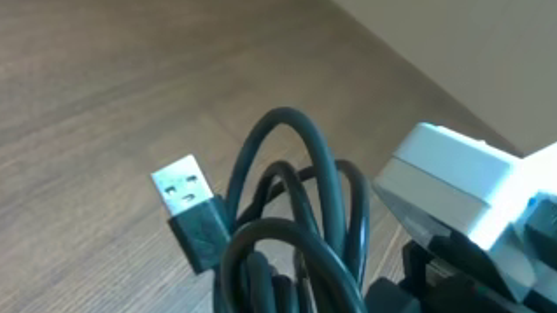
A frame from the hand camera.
Find the distance between pixel (484,312) and the camera. I need it in millimetres.
Answer:
162 millimetres
Find the distance between pixel (394,20) and the camera. I need it in millimetres.
Answer:
901 millimetres
Find the distance between pixel (316,32) and the camera. I need it in millimetres.
Answer:
802 millimetres
Find the distance between pixel (225,51) and the camera. I need it in millimetres.
Answer:
640 millimetres
